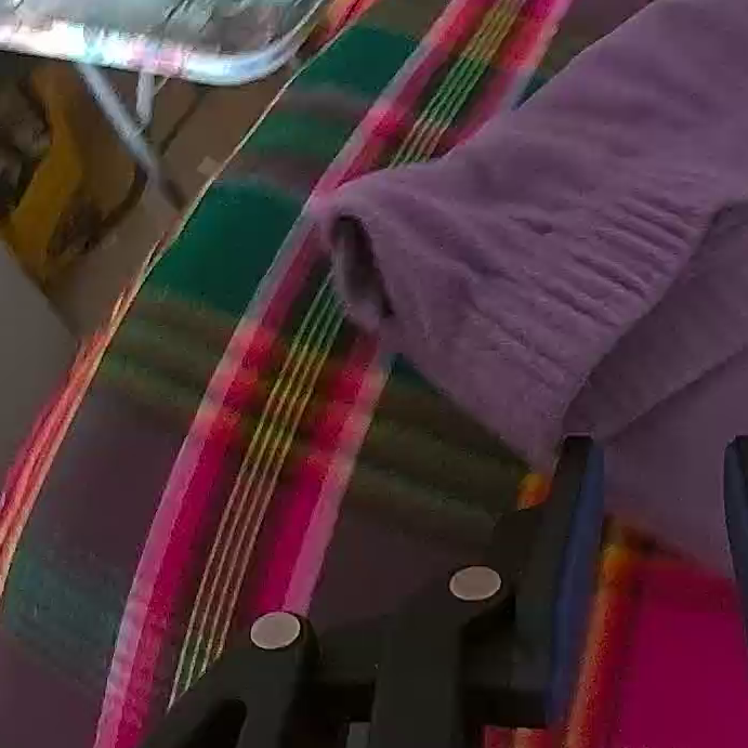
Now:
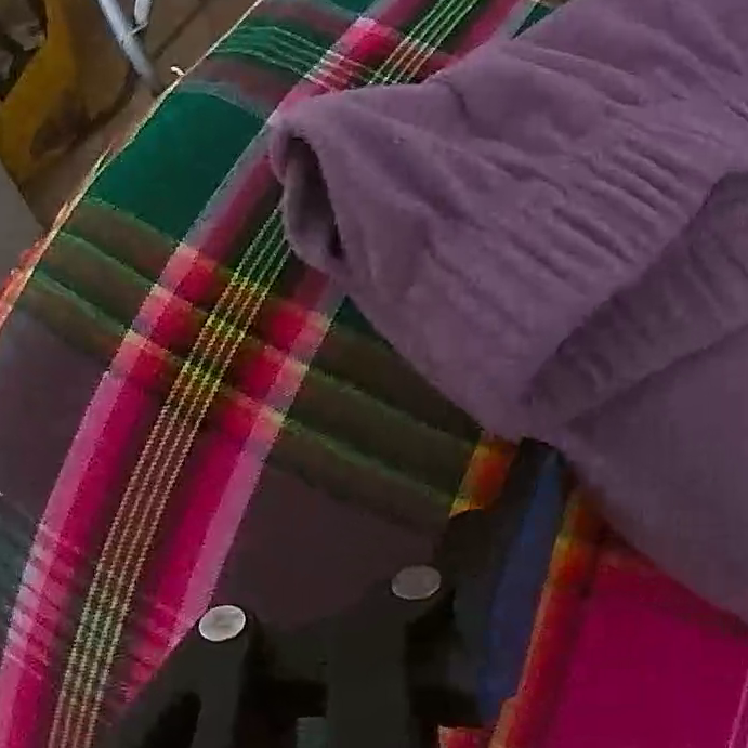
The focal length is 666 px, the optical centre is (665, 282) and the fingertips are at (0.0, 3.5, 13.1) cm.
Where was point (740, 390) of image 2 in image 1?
out of view
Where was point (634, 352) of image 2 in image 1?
[657, 374]
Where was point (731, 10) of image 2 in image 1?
[710, 59]
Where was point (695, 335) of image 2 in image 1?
[710, 354]
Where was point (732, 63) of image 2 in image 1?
[716, 107]
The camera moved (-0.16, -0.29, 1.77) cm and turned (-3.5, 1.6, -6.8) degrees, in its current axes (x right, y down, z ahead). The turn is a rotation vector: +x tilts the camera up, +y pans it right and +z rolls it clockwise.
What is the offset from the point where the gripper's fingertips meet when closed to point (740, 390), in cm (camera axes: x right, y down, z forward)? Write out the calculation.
Match in image 1: out of view, so can't triangulate
Depth by eye ~ 14.1 cm
Right of the camera = (x - centre x) * depth / focal length = (740 - 665) * 14.1 / 666 = 1.6 cm
Down from the camera = (y - centre y) * depth / focal length = (390 - 282) * 14.1 / 666 = 2.3 cm
Offset = (right, down, depth) - fingertips = (1.6, 2.3, 14.1) - (0.0, 3.5, 13.1) = (1.6, -1.2, 1.0) cm
Between the fingers? maybe
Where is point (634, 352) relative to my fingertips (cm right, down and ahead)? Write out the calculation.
Match in image 1: (657, 374)
Lens distortion: small
Corrected for the turn = (657, 374) rotated by (3.5, -1.6, 6.8) degrees = (630, 330)
Disparity in y = 330 - 352 = -22 px
Pixels from centre = 330 - 282 = 48 px
Depth = (focal length * move down - pixels from centre * move ahead) / disparity = (666 * (-0.29) - 48 * 1.77) / (-22) = (-193.14 - 84.96) / (-22) = -278.1 / (-22) = 12.6 cm
Right of the camera = (x - centre x) * depth / focal length = (634 - 665) * 12.6 / 666 = -0.6 cm
Down from the camera = (y - centre y) * depth / focal length = (352 - 282) * 12.6 / 666 = 1.3 cm
Offset = (right, down, depth) - fingertips = (-0.6, 1.3, 12.6) - (0.0, 3.5, 13.1) = (-0.6, -2.2, -0.5) cm
Between the fingers? no
